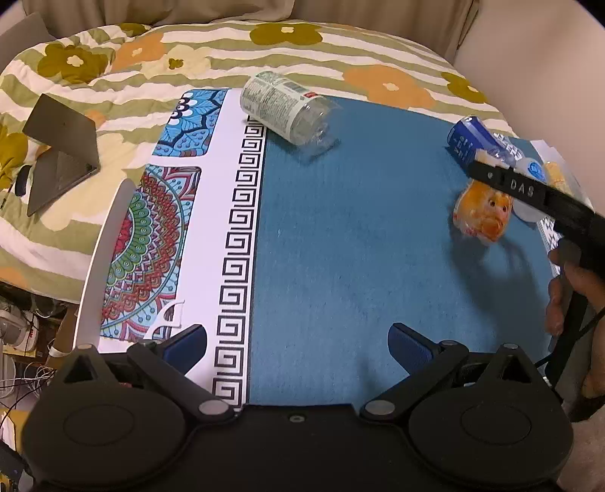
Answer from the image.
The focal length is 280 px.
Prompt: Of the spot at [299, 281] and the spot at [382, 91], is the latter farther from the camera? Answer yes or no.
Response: Yes.

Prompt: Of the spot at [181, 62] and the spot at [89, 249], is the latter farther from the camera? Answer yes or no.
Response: No.

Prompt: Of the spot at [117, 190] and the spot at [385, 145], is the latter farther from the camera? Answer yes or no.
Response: Yes.

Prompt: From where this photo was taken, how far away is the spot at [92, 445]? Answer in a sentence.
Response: The spot at [92, 445] sits about 3.8 centimeters away.

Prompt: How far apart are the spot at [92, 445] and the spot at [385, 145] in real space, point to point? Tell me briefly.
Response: Best guess: 36.8 centimeters.

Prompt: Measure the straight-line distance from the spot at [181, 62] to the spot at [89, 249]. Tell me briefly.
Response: approx 68.4 centimeters

